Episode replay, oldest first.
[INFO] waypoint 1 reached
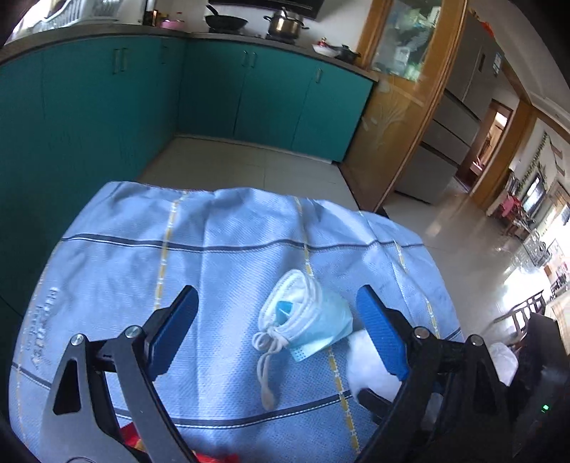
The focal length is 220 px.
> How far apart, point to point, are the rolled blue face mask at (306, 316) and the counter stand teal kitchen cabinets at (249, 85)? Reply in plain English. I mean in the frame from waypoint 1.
The vector from the rolled blue face mask at (306, 316) to the counter stand teal kitchen cabinets at (249, 85) has a length of 143.8 centimeters.
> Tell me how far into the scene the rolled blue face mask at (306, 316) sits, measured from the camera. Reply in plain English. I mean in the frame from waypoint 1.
The range from the camera to the rolled blue face mask at (306, 316) is 13.0 centimeters.
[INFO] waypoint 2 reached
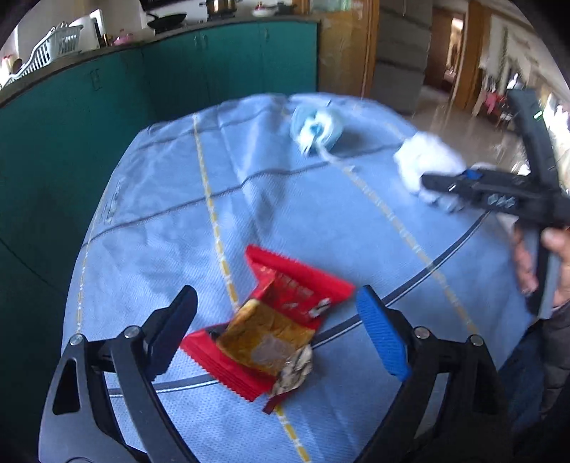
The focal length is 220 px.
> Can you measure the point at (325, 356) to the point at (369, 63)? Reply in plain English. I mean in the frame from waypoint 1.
distance from the point at (325, 356) to the point at (369, 63) is roughly 188.9 centimeters
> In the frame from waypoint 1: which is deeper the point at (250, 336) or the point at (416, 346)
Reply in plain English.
Between the point at (250, 336) and the point at (416, 346), the one lying at greater depth is the point at (250, 336).
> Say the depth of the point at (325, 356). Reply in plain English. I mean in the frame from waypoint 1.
The image puts the point at (325, 356) at a depth of 16.5 centimeters.
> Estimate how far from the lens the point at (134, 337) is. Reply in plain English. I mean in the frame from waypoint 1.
The point at (134, 337) lies at roughly 6.1 centimeters from the camera.
